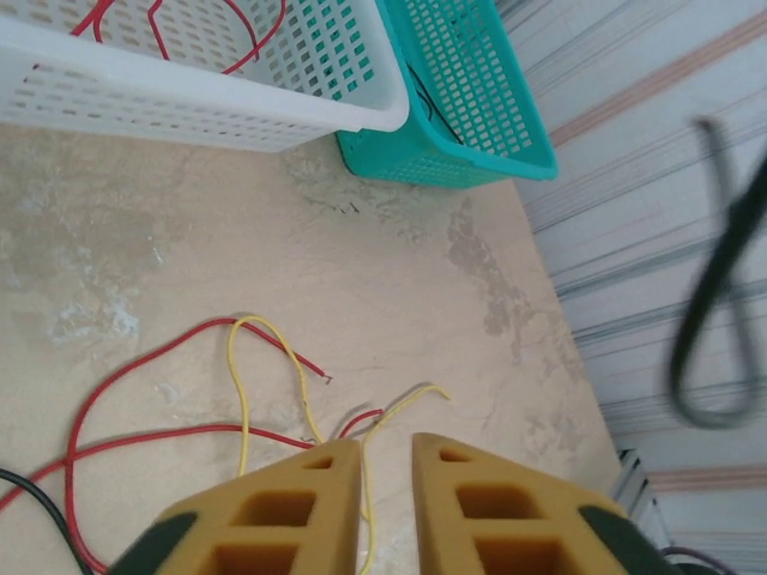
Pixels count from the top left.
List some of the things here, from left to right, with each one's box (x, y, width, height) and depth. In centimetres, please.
- white plastic basket: [0, 0, 409, 152], 33.8 cm
- black wire: [0, 468, 93, 107], 19.2 cm
- teal plastic basket: [337, 0, 220, 188], 55.4 cm
- yellow wire: [360, 385, 92, 190], 31.1 cm

